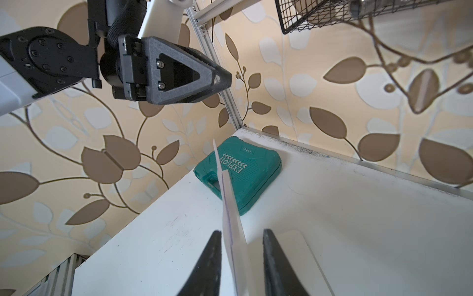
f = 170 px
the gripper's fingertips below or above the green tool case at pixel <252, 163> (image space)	below
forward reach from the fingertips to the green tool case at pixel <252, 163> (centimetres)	34
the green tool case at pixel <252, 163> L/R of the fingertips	right
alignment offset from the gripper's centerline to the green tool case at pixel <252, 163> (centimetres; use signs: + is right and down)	[3, 17]
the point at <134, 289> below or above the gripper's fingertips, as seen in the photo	below
